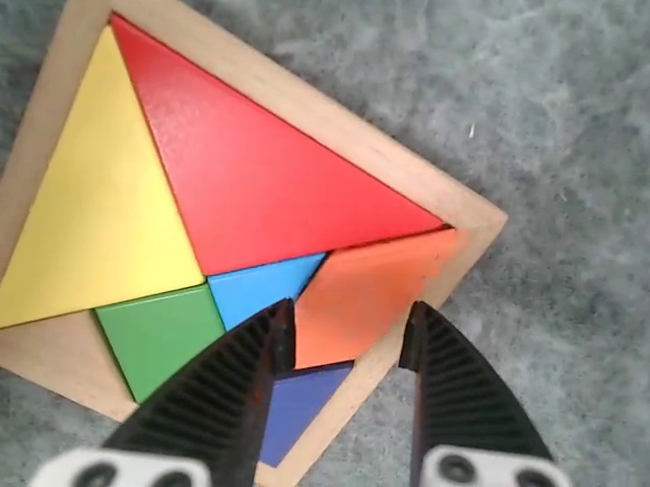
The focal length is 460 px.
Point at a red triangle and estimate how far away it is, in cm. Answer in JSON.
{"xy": [263, 177], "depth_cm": 12.0}
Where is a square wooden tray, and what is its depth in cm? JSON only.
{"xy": [471, 219], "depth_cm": 12.2}
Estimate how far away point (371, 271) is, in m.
0.129
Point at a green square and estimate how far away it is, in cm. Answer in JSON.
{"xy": [158, 335], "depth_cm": 13.7}
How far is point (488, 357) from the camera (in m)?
0.147
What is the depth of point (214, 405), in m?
0.089
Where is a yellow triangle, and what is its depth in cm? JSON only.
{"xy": [98, 213], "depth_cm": 12.4}
